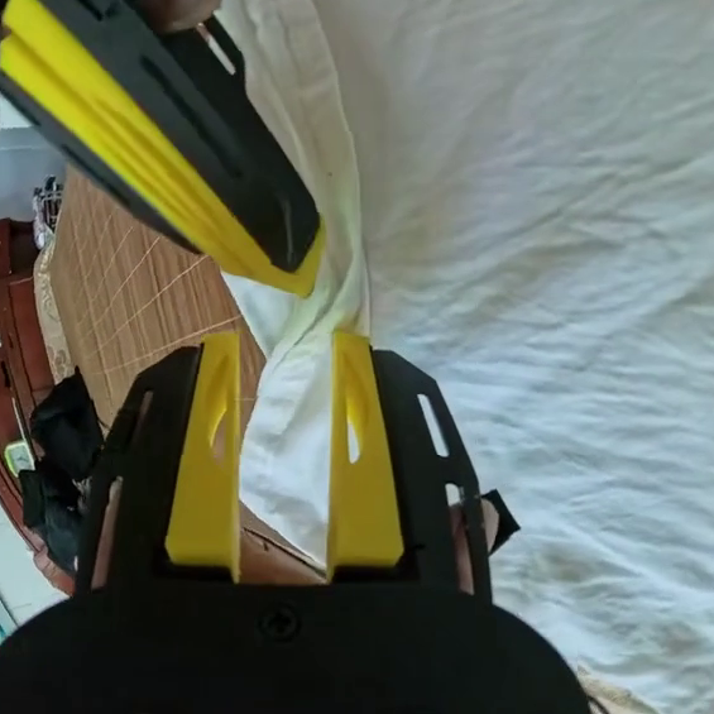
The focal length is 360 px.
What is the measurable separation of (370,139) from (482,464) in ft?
0.49

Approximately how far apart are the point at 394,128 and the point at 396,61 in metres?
0.03

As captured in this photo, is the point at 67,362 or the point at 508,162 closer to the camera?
the point at 508,162

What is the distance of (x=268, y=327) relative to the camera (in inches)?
8.68

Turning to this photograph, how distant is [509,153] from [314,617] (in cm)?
14.2

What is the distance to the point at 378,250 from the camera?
0.523ft

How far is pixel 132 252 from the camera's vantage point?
394 mm

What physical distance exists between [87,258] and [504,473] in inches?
32.81

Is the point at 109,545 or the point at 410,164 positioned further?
the point at 410,164

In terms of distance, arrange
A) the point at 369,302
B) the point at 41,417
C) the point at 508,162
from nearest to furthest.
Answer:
the point at 508,162 → the point at 369,302 → the point at 41,417

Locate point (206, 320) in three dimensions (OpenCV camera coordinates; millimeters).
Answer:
(-135, -33, 301)

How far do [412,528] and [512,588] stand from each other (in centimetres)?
12.0

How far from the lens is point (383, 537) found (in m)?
0.07

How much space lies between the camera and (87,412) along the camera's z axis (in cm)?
104.8

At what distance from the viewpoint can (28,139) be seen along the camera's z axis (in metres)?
1.25

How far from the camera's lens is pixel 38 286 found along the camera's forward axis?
117.0 cm

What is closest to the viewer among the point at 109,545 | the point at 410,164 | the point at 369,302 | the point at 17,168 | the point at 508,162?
the point at 109,545

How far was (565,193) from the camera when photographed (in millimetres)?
102

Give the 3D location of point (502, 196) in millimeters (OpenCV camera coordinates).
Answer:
(54, -56, 117)

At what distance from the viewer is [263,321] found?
0.22 metres

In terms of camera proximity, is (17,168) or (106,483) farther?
(17,168)

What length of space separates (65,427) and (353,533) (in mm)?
1491

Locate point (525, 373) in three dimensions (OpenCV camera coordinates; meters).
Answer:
(0.063, 0.006, 0.128)
